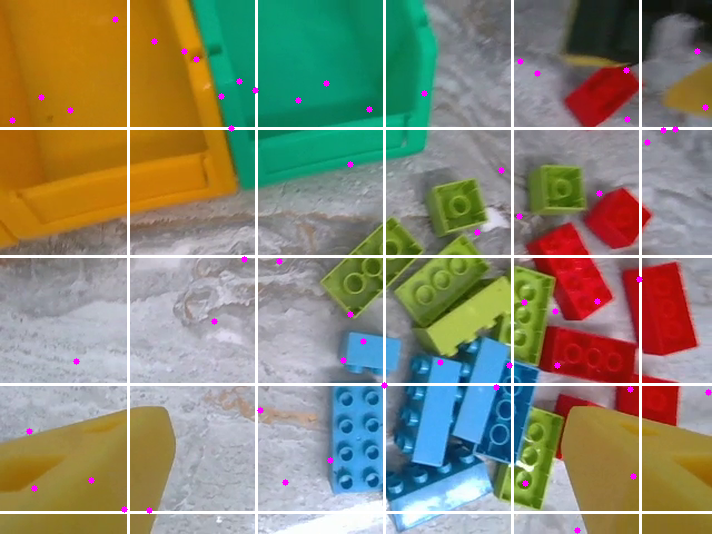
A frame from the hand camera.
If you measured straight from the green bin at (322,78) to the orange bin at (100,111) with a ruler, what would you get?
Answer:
14.5cm
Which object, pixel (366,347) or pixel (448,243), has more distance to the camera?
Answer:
Pixel (448,243)
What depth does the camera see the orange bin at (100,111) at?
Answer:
27.3cm
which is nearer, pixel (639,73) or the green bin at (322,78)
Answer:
The green bin at (322,78)
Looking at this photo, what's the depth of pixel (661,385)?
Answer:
30.4cm
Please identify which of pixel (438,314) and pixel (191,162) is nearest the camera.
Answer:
Pixel (191,162)
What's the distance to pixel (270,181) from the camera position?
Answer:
26.2cm
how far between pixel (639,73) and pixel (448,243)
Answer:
22.7cm
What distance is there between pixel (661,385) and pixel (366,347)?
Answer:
21.6cm
